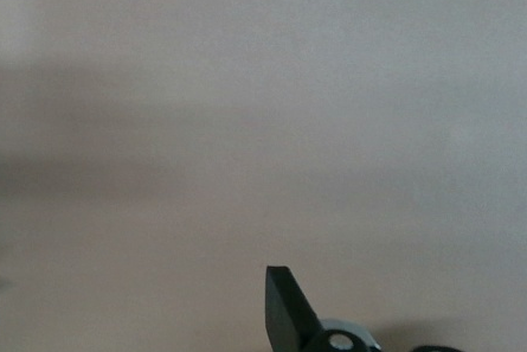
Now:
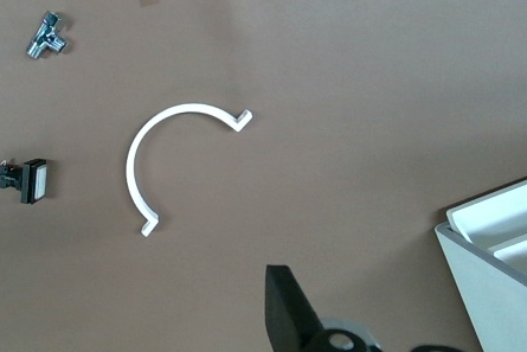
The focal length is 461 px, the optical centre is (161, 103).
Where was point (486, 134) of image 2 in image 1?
hidden
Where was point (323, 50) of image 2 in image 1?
[107, 210]
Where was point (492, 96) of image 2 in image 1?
[320, 306]
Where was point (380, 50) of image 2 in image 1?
[186, 224]
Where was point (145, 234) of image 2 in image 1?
out of view
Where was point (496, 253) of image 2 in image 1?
out of view
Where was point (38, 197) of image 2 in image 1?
out of view
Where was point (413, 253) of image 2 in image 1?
out of view
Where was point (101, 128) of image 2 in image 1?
out of view
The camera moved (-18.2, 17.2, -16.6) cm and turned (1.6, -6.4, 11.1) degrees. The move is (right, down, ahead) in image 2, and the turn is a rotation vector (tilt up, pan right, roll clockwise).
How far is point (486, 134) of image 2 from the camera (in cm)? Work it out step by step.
In image 1: hidden, so can't triangulate
Estimated depth ≈ 56.4 cm
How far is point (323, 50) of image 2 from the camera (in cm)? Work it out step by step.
In image 1: (107, 210)
Lens distortion: small
Corrected for the turn = (107, 210) rotated by (-1.6, 6.4, -11.1) degrees = (181, 227)
Disparity in y = 227 - 50 = 177 px
Pixels from centre = 227 - 103 = 124 px
Depth = (focal length × move down - pixels from centre × move ahead) / disparity = (461 × 17.2 - 124 × (-16.6)) / 177 = (7929.2 - (-2058.4)) / 177 = 9987.6 / 177 = 56.4 cm
